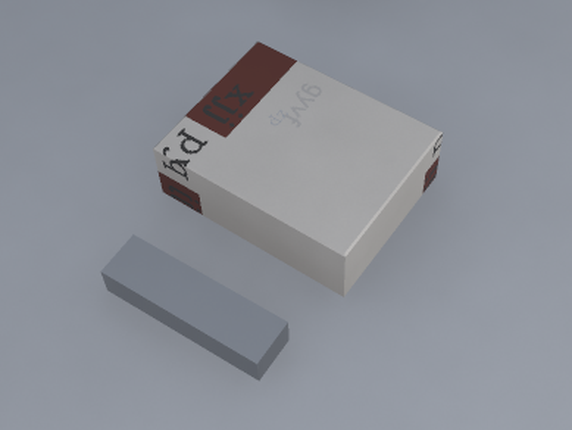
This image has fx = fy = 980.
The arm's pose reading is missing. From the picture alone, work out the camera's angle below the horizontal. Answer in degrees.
55

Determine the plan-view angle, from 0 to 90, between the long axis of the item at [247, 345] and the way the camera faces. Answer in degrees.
54

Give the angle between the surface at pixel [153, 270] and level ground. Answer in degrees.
0

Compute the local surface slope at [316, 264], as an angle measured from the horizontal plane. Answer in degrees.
90

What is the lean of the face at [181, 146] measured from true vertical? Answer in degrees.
90

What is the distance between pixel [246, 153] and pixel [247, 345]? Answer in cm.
7

